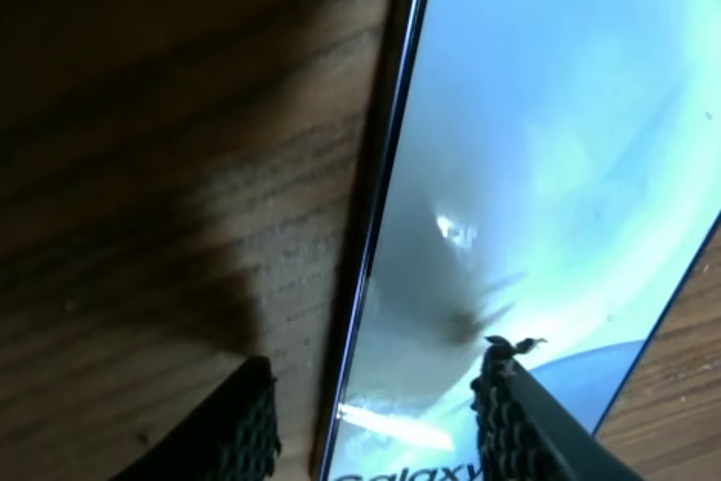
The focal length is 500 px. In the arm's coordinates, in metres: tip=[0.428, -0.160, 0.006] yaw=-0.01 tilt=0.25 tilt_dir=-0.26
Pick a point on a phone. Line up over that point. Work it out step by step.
Phone: at (601, 51)
Where the gripper would land: (350, 357)
Offset right in the picture ≈ 0.040 m
Offset up in the picture ≈ 0.059 m
Picture right, in the arm's axes = (cos(yaw), sin(yaw)) = (cos(-0.01), sin(-0.01)) = (1.000, -0.010)
Picture up, in the arm's axes = (-sin(yaw), cos(yaw)) = (0.010, 1.000)
Move = offset right × picture right + offset up × picture up = 0.040 × (1.000, -0.010) + 0.059 × (0.010, 1.000) = (0.041, 0.059) m
New position = tip + move = (0.428, -0.160) + (0.041, 0.059) = (0.469, -0.101) m
Length of the move = √(0.041² + 0.059²) = 0.072 m
Lined up already (within 0.02 m)? 0.072 ≥ 0.02, so no
